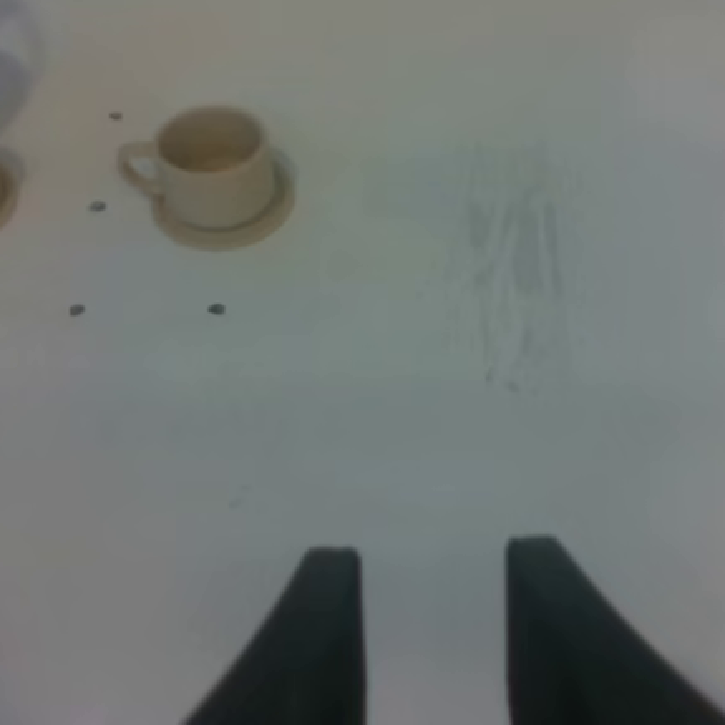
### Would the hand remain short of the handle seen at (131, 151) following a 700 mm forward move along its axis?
No

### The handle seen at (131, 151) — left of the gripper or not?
Yes

